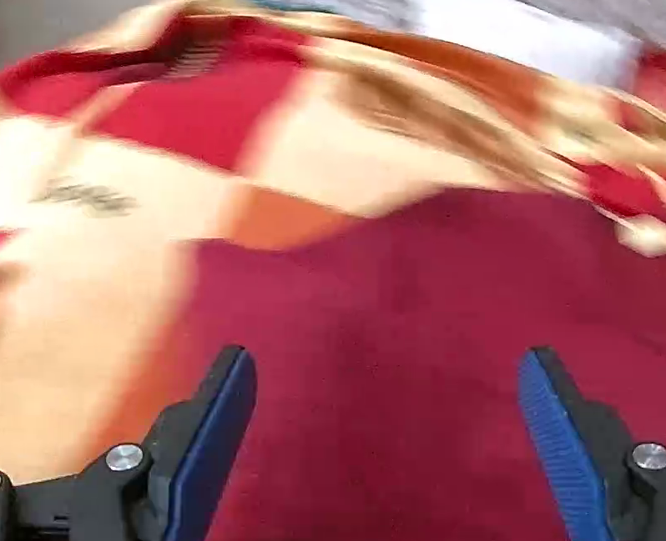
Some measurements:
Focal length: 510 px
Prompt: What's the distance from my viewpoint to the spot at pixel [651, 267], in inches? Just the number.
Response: 10.9

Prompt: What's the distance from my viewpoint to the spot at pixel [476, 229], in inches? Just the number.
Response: 10.6

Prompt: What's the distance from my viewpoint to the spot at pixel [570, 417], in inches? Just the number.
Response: 3.3

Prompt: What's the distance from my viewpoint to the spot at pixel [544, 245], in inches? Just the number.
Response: 10.7

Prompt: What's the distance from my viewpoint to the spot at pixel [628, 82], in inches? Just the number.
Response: 31.0

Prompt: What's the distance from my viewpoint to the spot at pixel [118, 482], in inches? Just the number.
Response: 2.8

